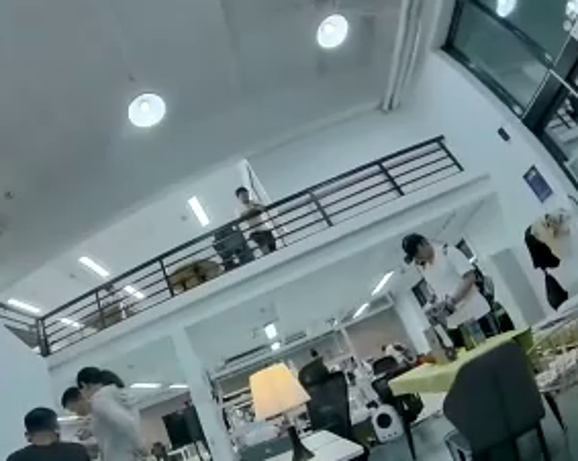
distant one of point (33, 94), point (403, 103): point (403, 103)
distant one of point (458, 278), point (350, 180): point (350, 180)
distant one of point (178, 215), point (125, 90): point (178, 215)
